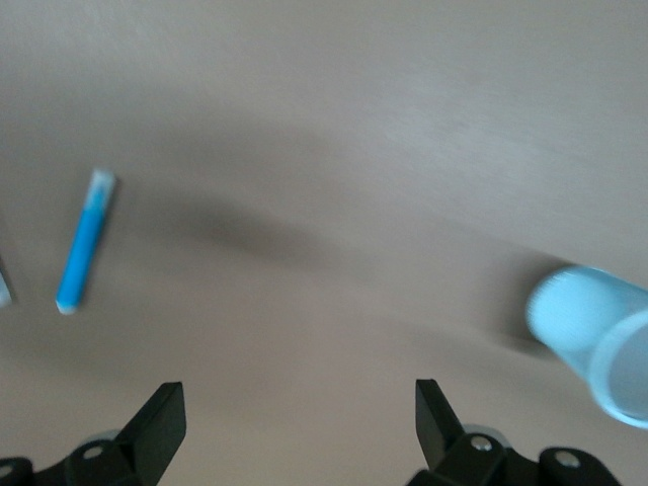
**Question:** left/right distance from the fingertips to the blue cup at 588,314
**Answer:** right by 19.8 cm

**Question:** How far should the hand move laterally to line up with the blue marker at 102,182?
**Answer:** left by 17.0 cm

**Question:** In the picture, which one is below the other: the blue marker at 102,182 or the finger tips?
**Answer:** the finger tips

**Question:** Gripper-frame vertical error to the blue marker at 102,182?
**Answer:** up by 9.2 cm

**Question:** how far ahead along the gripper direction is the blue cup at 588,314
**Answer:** approx. 11.1 cm

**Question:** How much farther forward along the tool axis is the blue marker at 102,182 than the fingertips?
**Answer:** approx. 16.6 cm

